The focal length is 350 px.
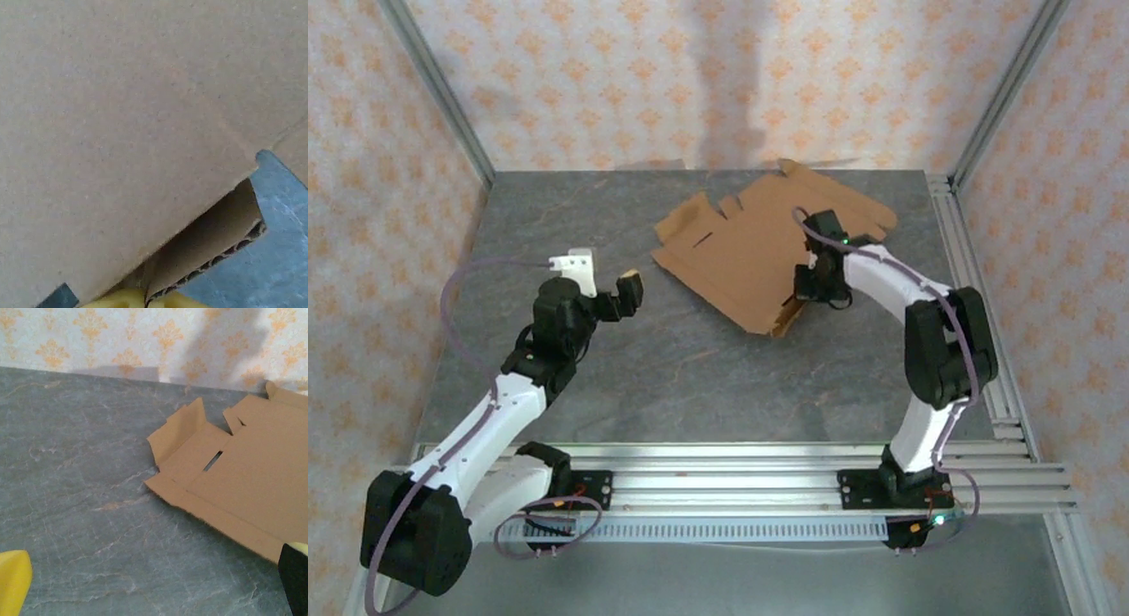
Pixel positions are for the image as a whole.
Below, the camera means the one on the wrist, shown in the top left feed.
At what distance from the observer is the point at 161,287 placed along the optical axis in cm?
7.8

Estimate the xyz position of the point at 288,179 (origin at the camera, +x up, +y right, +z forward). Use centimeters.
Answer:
(-1.1, 5.6, 14.4)

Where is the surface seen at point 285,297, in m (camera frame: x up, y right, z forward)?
(-0.063, 0.058, 0.150)

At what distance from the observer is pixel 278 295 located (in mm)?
150

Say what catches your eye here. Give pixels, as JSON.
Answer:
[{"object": "paper box", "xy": [36, 96]}]

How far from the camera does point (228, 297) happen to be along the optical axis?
152 millimetres

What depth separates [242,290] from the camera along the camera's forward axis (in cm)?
15.1

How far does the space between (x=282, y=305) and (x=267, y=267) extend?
0.02 m

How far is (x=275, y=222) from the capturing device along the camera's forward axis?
14.6 cm

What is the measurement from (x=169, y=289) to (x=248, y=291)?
87mm

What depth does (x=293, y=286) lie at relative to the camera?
0.489ft

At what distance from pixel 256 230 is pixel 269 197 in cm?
8.2

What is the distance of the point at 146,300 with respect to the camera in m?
0.08

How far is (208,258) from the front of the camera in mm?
72
